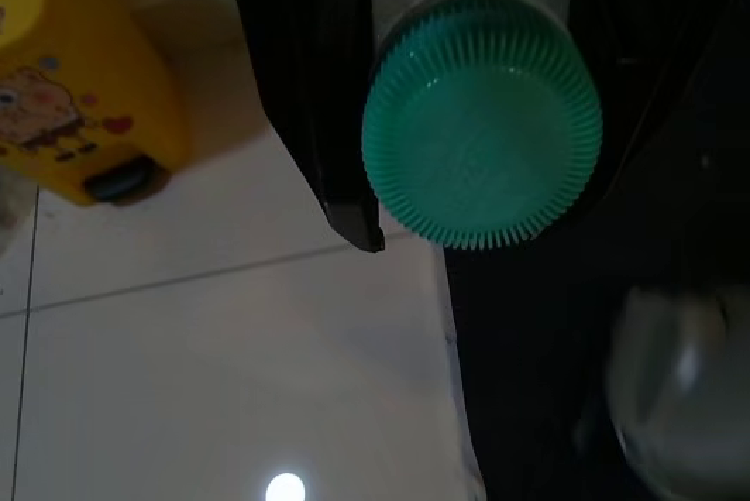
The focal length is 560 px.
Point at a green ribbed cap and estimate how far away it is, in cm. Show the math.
Pixel: (484, 124)
Endpoints: (426, 237), (540, 10)
Span in pixels = sqrt((540 - 426)^2 + (237 - 10)^2) = 254 px
Real span: about 3.0 cm
Distance = focal length * real span / span in pixels = 560 * 3.0 / 254 = 6.6 cm
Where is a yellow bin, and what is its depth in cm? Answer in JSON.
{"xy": [48, 82], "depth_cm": 48.0}
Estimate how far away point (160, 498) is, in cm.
57.1
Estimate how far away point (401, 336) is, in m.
0.548
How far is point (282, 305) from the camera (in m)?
0.593
